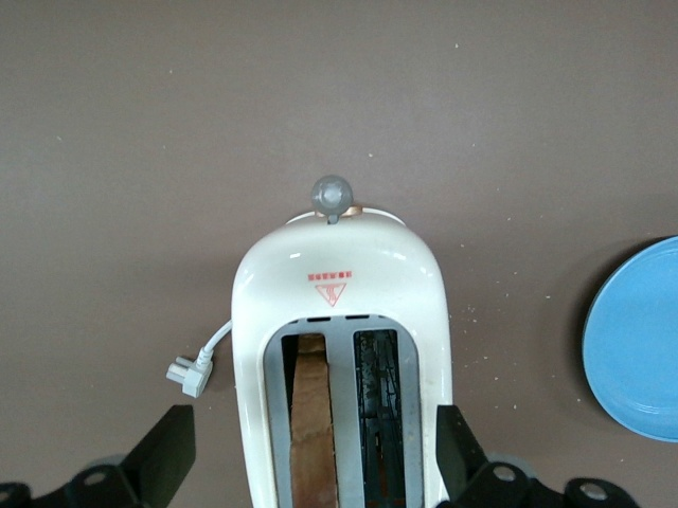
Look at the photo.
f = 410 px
**How much does the wrist need to advance for the fingertips to be even with the blue plate @ (x=631, y=323)?
(A) 39.9 cm
(B) 71.6 cm
(C) 22.2 cm**
(C)

**In this wrist-cam shot, is the blue plate @ (x=631, y=323) on the left or the right side of the fingers?
(A) left
(B) right**
(B)

